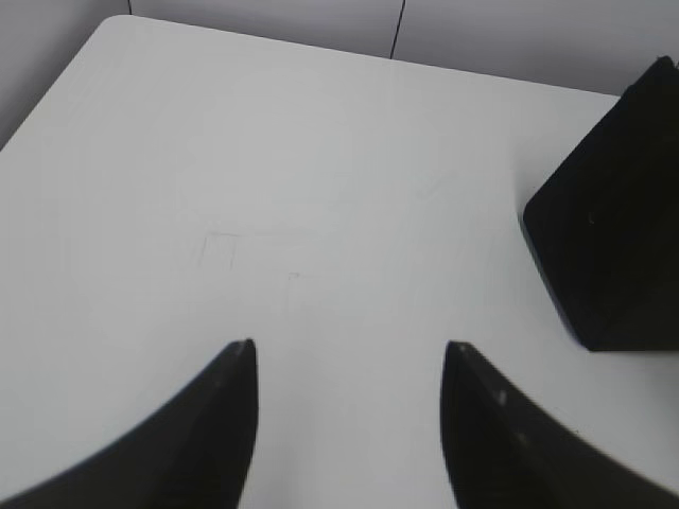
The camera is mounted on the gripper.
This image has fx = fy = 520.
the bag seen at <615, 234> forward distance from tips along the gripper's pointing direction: 24.4 cm
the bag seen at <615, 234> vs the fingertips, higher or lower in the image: higher
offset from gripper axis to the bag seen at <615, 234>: 18.7 cm right / 5.2 cm down
